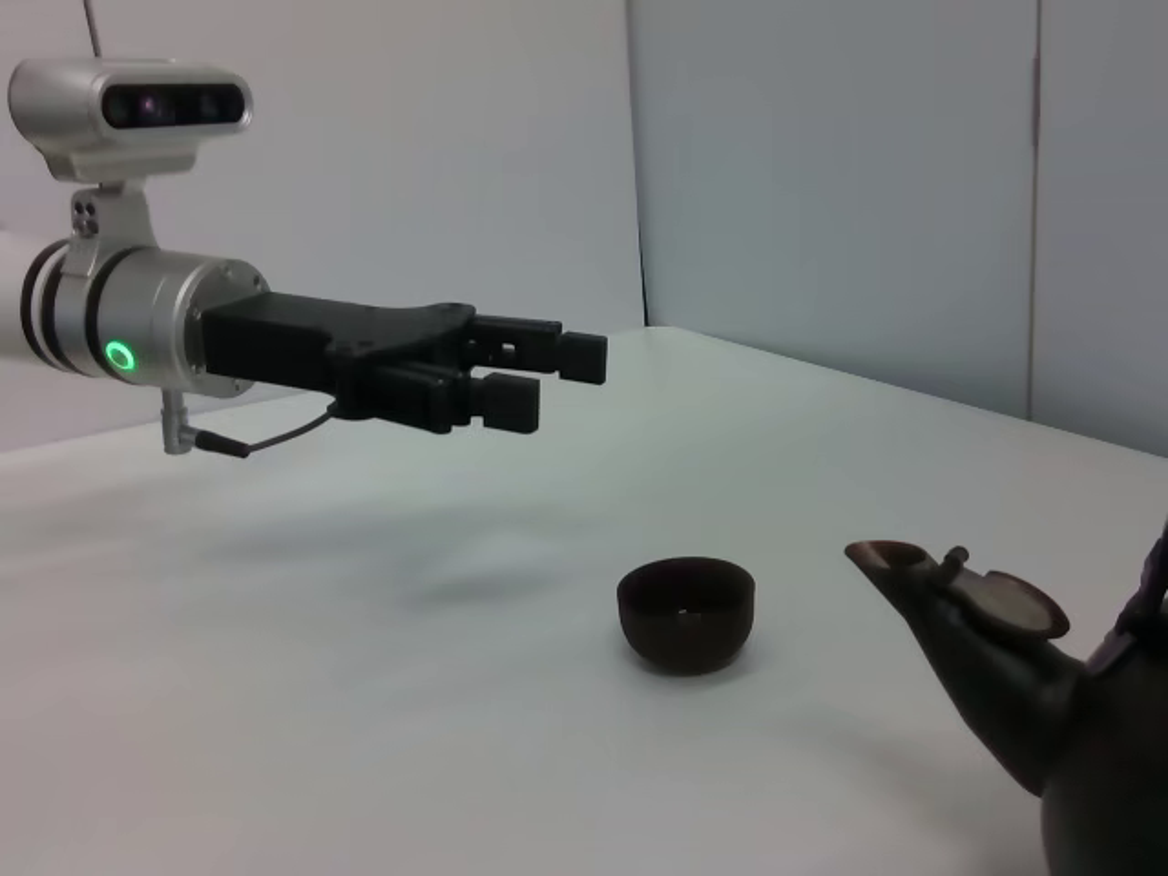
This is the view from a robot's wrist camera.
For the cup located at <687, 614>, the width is 0.049 m.
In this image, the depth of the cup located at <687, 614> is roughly 0.394 m.
